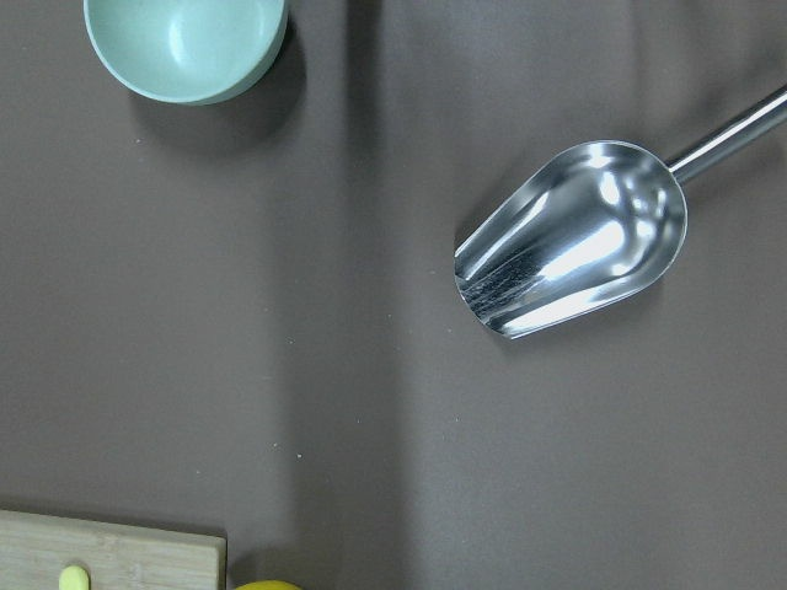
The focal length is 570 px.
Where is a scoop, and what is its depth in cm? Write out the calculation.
Location: (592, 230)
Edge pixels: (605, 141), (656, 278)
Apparent size = √((656 − 605)² + (278 − 141)²) = 146 px
Real size ≈ 9.0 cm
Depth = focal length × real size / apparent size = 570 × 9.0 / 146 = 35.1 cm
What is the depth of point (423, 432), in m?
0.405
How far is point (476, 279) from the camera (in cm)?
38.6
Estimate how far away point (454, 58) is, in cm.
39.4
